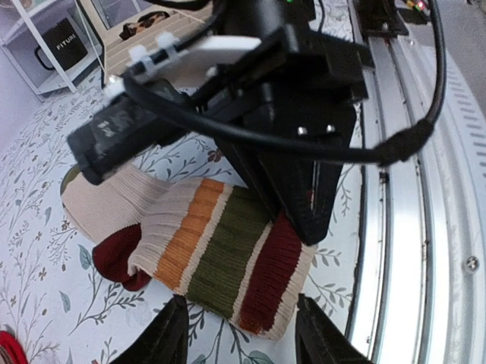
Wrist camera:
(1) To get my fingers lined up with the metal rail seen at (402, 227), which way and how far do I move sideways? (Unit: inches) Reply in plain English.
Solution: Probably 4.1 inches right.
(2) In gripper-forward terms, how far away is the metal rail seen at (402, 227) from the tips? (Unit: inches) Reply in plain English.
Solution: The metal rail seen at (402, 227): 2.1 inches.
